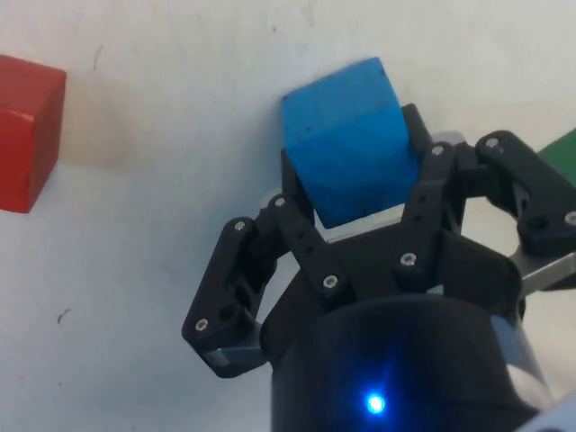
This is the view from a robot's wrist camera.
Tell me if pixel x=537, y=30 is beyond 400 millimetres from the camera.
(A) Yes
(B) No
(B) No
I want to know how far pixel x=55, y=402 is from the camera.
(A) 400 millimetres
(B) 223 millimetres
(A) 400 millimetres
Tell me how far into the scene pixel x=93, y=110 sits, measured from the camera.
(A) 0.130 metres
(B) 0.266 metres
(B) 0.266 metres
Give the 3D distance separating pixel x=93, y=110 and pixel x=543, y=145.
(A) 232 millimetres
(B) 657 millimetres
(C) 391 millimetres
(A) 232 millimetres
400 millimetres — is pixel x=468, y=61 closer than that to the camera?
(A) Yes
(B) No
(A) Yes
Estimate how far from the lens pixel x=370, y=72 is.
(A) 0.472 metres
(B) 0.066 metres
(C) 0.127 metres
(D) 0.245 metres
(D) 0.245 metres
